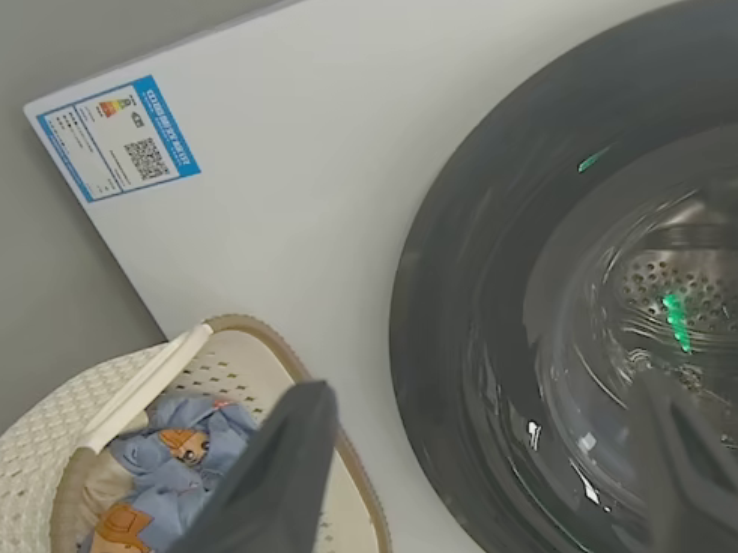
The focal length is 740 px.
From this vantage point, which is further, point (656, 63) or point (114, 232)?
point (114, 232)

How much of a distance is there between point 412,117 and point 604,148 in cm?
11.4

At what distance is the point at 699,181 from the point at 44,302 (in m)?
0.436

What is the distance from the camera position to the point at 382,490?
602mm

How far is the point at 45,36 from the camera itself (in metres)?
0.583

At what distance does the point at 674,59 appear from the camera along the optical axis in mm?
343

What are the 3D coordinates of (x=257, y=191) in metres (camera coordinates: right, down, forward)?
(-0.069, -0.054, 0.493)

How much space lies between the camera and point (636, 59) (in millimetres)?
352

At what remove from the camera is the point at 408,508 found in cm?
60.3

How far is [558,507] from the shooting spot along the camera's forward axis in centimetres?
50.9

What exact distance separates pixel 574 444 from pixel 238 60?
33.3 centimetres

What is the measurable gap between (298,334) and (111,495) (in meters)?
0.151

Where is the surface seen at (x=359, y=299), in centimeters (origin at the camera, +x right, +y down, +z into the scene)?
(-0.5, 1.6, 50.9)

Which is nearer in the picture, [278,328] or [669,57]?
[669,57]

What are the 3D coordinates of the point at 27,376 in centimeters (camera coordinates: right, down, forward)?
(-21.9, 6.5, 53.1)

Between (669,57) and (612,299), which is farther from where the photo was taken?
(612,299)

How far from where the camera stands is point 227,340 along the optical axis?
522 millimetres

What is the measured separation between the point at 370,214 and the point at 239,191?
88 mm

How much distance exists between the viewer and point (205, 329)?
1.631ft

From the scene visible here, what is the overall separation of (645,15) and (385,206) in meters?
0.190

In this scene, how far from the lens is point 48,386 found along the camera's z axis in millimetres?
542
